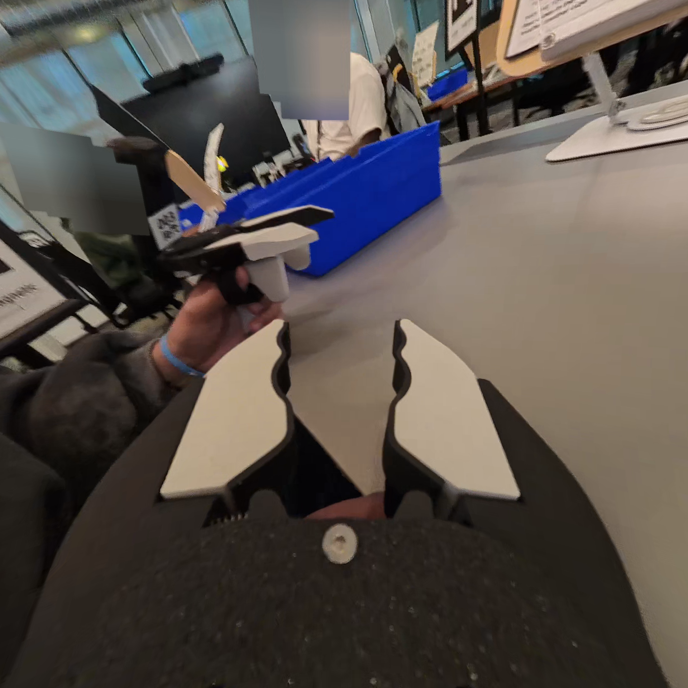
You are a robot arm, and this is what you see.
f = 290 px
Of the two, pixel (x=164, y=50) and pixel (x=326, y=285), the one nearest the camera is pixel (x=326, y=285).
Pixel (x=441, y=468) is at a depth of 0.065 metres.
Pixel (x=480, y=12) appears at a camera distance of 1.010 metres.
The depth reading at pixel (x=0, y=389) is 0.238 metres.
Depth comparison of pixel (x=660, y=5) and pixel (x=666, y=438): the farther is pixel (x=660, y=5).
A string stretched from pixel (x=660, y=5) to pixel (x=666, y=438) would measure 0.391 metres.
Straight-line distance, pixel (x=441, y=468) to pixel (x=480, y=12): 1.585 metres.
